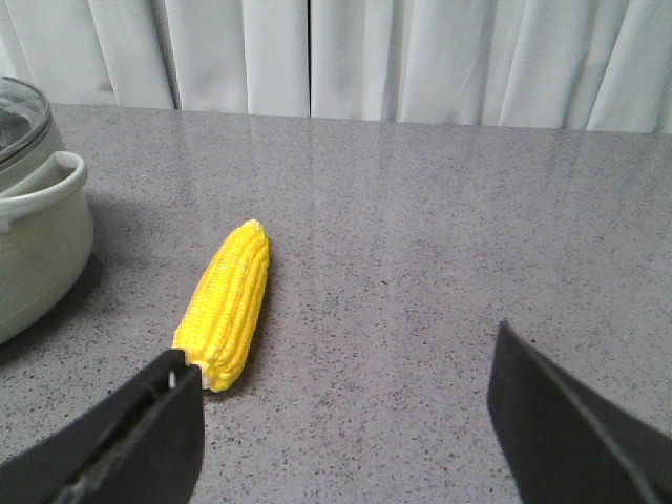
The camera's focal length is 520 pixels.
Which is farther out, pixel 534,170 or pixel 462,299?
pixel 534,170
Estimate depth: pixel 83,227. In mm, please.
411
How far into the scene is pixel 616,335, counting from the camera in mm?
403
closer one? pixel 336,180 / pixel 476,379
pixel 476,379
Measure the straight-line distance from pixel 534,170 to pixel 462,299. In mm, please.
269
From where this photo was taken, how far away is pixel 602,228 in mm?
524
